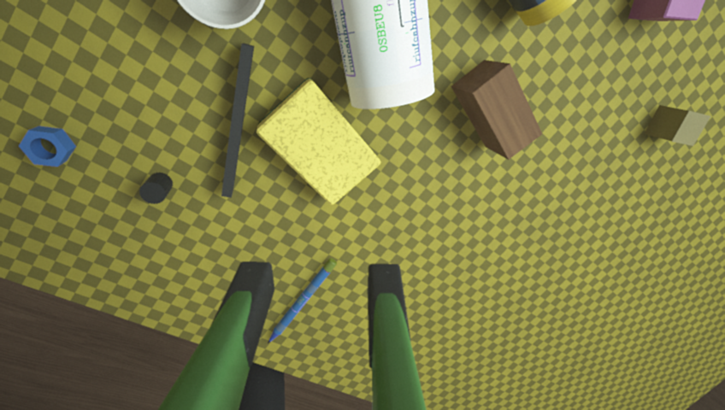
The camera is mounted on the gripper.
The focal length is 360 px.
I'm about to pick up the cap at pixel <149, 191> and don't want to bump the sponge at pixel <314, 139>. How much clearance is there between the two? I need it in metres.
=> 0.09
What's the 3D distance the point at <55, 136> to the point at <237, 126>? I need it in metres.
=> 0.13
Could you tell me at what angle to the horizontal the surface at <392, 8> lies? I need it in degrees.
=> 1
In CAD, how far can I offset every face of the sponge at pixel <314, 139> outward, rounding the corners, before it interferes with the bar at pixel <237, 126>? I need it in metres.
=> 0.01
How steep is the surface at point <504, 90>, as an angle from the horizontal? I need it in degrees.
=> 0
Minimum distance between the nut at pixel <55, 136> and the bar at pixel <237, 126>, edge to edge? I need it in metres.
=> 0.11
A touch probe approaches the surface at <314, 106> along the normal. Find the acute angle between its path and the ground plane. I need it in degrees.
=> 90
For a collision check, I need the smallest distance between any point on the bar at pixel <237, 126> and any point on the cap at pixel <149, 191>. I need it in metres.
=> 0.04
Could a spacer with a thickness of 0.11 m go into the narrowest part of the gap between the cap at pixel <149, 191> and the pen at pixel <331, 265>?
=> yep
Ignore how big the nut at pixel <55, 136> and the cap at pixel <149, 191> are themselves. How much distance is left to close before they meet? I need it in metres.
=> 0.05
